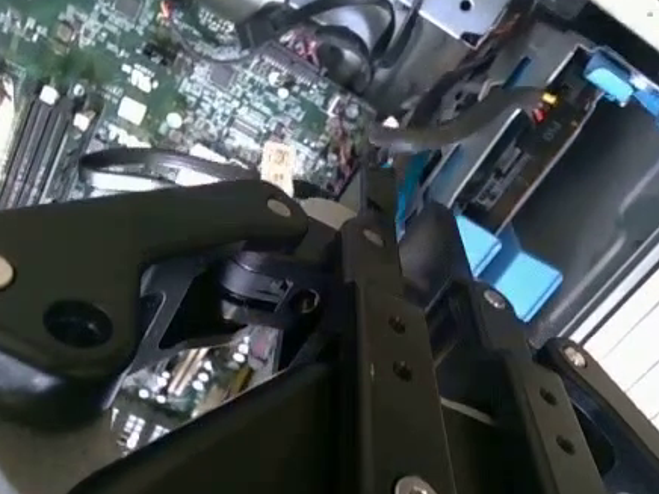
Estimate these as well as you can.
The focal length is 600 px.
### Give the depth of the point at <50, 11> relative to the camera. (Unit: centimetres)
Somewhere near 32.6 cm.

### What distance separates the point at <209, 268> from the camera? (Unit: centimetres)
I'd say 10.6 cm.

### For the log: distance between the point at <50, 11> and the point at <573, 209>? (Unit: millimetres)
Somewhere around 289 mm.

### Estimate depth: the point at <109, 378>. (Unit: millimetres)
Approximately 68 mm.

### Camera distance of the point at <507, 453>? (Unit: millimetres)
83 mm from the camera.

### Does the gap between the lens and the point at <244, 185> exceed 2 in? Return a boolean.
true

